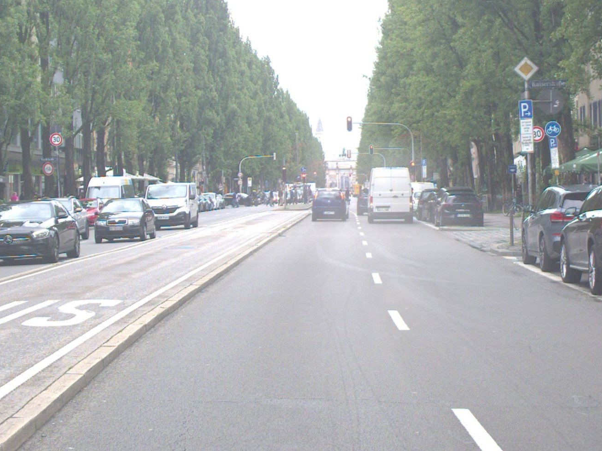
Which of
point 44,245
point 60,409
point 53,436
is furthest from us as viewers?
point 44,245

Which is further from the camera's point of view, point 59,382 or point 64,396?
point 59,382

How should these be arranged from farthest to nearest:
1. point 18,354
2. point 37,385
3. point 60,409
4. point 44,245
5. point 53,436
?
point 44,245
point 18,354
point 37,385
point 60,409
point 53,436

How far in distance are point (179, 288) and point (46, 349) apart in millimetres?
8529

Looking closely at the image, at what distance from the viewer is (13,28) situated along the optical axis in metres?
69.5

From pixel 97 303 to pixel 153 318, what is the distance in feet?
8.55

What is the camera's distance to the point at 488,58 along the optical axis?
77.9 m

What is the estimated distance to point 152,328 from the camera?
1627 centimetres

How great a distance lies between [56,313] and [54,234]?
16947 millimetres

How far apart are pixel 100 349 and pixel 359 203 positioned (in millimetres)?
61717

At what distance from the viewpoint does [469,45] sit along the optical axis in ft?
255

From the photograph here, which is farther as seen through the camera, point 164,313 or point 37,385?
point 164,313

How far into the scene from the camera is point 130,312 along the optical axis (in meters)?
18.1

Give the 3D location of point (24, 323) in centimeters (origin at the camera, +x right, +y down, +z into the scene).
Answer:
(-297, 105, 1683)

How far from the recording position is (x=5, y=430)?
942 centimetres

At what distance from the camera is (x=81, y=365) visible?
41.9 feet

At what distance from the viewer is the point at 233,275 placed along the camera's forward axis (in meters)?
27.5

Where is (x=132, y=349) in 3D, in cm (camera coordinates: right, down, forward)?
(-156, 114, 1459)

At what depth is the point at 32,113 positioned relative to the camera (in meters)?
77.8

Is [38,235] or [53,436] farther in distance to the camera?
[38,235]

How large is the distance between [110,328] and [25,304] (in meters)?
4.14

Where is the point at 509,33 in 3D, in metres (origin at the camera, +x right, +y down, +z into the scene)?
(9.31, -8.52, 70.47)

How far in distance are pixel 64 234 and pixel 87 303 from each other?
1578cm
